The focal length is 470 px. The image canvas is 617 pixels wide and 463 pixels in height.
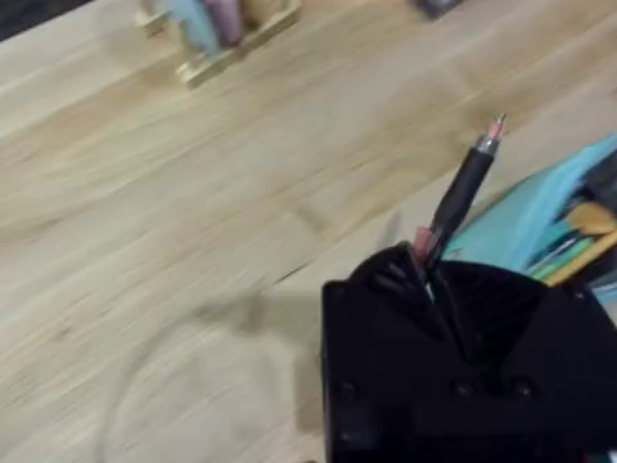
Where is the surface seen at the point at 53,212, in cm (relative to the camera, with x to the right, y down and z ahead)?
(-20.7, -1.5, 38.3)

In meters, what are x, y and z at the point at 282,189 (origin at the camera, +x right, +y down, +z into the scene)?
(-0.022, -0.036, 0.401)

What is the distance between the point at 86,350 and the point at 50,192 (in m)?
0.134

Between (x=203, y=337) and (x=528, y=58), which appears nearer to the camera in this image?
(x=203, y=337)

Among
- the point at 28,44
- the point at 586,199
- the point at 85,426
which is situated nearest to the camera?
the point at 85,426

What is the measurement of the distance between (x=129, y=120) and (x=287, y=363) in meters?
0.249

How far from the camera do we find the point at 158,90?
1.386 feet

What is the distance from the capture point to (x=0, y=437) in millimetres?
330

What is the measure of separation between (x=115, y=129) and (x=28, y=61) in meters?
0.106

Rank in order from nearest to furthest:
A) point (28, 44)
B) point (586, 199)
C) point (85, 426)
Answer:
1. point (85, 426)
2. point (586, 199)
3. point (28, 44)

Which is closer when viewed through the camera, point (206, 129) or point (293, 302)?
point (293, 302)

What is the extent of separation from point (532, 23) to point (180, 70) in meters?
0.349

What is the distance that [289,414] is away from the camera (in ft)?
1.140

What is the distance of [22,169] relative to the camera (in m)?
0.393

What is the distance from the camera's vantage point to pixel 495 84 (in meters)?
0.446

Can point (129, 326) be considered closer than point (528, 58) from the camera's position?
Yes

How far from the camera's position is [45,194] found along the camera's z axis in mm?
387

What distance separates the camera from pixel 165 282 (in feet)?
1.218

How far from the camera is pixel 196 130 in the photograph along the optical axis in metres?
0.413

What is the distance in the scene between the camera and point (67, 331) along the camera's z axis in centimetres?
35.5

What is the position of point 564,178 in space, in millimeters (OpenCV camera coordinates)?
(173, -36, 313)

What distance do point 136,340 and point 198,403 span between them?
0.067 meters

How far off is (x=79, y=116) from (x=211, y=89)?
0.116 m
